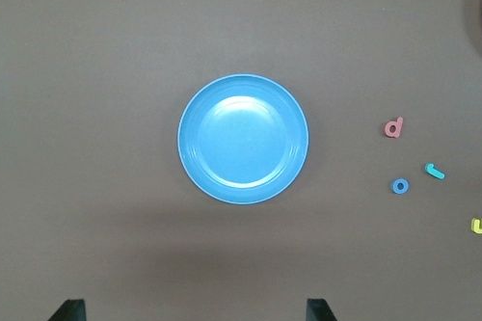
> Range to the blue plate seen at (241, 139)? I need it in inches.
Maybe 23.0 in.
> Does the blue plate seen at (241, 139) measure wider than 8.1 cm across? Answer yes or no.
yes
